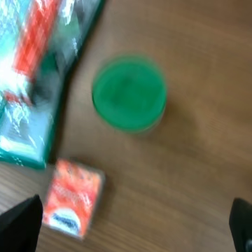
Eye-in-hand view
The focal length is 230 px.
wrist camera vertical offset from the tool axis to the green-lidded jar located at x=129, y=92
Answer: Up 1.6 cm
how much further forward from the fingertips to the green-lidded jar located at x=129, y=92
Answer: 11.6 cm
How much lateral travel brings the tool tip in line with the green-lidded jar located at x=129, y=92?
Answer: Left 0.6 cm
